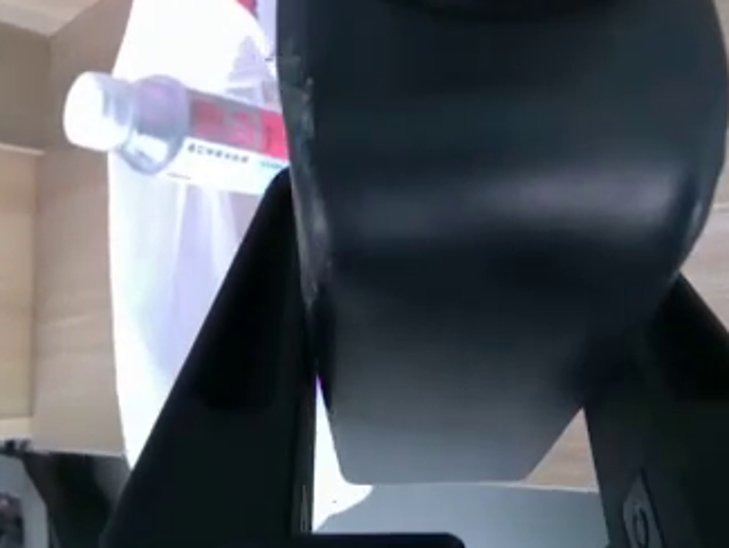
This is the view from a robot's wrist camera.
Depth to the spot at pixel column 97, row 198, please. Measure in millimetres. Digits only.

768

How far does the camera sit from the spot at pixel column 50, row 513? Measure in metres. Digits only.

1.771

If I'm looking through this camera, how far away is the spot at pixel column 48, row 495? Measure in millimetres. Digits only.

1784

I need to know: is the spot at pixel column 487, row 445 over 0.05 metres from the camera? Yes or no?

yes

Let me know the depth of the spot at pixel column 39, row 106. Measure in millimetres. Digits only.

829

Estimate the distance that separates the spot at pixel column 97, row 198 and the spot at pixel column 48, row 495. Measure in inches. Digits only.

50.0

